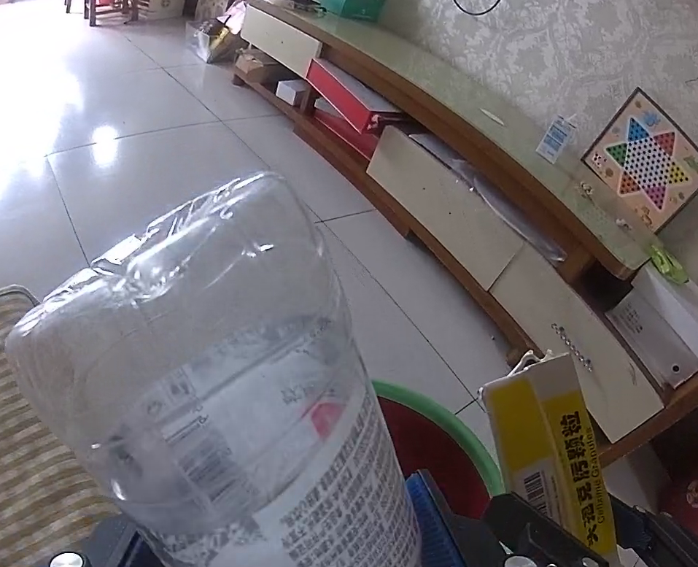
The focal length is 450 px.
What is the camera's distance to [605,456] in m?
0.888

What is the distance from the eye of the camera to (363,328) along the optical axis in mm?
973

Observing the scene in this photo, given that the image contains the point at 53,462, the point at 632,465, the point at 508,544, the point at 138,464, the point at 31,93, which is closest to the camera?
the point at 138,464

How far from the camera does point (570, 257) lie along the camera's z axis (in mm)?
885

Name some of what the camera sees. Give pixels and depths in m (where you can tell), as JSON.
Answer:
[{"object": "green-rimmed red bin", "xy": [456, 438], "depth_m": 0.326}, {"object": "clear plastic bottle", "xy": [222, 402]}]

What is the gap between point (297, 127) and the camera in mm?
1478

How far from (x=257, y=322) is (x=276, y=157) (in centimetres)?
135.5

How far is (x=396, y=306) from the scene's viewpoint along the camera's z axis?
3.462 feet

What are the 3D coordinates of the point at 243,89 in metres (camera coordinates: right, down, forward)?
(-0.399, -0.811, 1.688)

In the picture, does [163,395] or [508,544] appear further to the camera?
[508,544]

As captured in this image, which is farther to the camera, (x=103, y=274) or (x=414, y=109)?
(x=414, y=109)

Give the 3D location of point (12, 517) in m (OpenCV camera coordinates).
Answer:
(-0.178, 0.117, 0.163)

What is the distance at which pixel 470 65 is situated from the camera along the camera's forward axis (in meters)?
1.341

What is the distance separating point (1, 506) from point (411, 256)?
111.7 cm

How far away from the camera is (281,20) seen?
1337 mm

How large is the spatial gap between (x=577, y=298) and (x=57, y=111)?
65.90 inches

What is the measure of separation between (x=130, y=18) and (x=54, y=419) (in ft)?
9.698

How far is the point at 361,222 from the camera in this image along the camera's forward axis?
1244 mm
